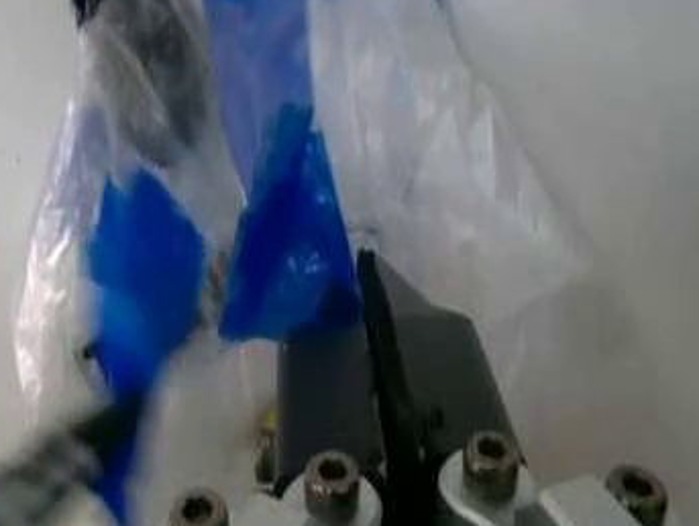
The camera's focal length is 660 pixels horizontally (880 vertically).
- Depth of the surface at (551, 109) from the viewer in inches? Reply in plain English.
- Depth: 13.2 inches.
- Depth of the surface at (551, 56) from the viewer in inches? Reply in plain English.
- Depth: 12.9 inches.
- Depth of the surface at (528, 347) from the viewer in inches? Reply in plain English.
- Depth: 14.7 inches.
- Depth of the surface at (651, 54) from the viewer in inches? Reply in plain English.
- Depth: 12.7 inches.
- Depth of the surface at (618, 416) from the viewer in inches? Reply in plain English.
- Depth: 15.0 inches.
